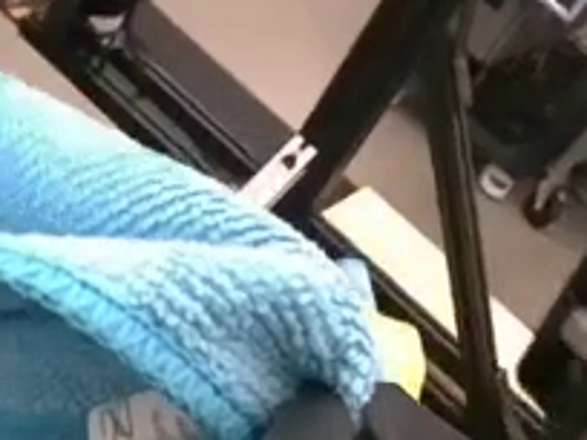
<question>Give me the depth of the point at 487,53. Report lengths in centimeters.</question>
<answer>269.9</answer>
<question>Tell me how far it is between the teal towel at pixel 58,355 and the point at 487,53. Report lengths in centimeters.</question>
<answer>268.5</answer>
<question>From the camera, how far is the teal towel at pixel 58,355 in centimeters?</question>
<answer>12.2</answer>
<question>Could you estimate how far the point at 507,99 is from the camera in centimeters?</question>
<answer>284.9</answer>
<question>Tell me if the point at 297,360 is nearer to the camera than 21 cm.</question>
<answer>Yes</answer>
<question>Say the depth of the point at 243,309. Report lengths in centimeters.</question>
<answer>10.6</answer>
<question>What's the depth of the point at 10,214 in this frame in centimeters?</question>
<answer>12.6</answer>
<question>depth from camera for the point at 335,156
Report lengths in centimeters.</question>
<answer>66.2</answer>
